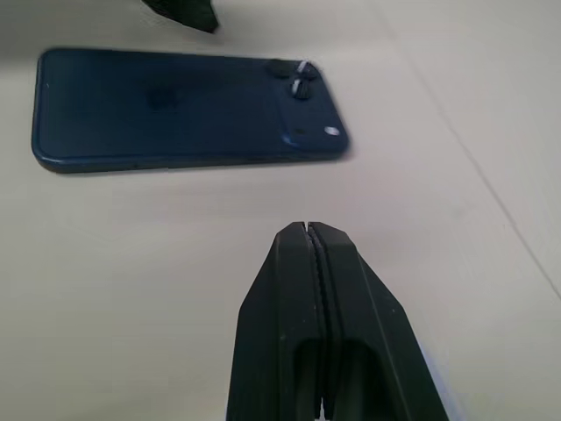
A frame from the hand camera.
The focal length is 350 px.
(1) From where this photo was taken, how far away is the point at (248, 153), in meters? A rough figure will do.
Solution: 0.18 meters
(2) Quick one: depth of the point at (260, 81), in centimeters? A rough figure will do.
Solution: 21 centimeters
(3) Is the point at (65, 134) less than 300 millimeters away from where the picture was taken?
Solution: yes
